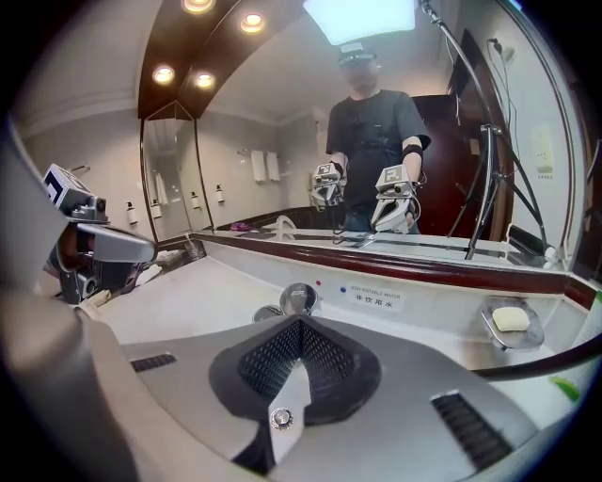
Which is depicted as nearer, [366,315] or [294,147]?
[366,315]

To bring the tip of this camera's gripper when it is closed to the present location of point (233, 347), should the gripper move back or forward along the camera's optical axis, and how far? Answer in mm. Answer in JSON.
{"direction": "back", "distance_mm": 54}

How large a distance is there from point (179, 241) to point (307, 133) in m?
1.829

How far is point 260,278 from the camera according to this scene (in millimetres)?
421

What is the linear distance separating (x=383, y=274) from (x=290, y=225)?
5.201ft

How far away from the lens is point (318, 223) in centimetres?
189.9

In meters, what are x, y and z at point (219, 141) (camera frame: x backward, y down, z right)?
(-1.150, -1.047, -0.850)

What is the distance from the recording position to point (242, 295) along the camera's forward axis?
366mm

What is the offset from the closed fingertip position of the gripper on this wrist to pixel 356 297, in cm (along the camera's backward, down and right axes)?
(-13.2, 4.3, 10.5)

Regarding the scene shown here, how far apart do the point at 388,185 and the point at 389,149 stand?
396 mm

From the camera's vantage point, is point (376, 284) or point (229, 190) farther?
point (229, 190)

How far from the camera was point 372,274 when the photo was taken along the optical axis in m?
0.205

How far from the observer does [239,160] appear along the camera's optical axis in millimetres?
1355

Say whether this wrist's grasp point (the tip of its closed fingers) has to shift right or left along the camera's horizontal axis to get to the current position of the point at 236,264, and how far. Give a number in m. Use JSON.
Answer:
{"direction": "left", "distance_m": 0.239}

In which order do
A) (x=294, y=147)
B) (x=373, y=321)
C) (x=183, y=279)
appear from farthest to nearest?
(x=294, y=147), (x=183, y=279), (x=373, y=321)

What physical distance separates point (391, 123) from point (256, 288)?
888mm

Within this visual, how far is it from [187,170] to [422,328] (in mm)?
1686

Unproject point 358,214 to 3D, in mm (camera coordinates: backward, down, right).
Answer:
(-745, -163, 311)

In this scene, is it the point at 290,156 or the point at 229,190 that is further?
the point at 290,156

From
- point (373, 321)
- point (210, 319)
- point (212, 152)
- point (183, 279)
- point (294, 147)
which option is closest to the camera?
point (373, 321)

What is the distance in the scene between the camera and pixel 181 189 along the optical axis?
3.275ft

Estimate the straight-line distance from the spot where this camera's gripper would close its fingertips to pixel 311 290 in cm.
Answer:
8.4

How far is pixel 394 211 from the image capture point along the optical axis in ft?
1.031

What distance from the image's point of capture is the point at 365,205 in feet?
2.306

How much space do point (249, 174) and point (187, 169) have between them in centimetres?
66.4

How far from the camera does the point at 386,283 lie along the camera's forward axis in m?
0.199

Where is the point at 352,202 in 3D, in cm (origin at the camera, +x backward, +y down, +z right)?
(-73.8, -22.3, 27.2)
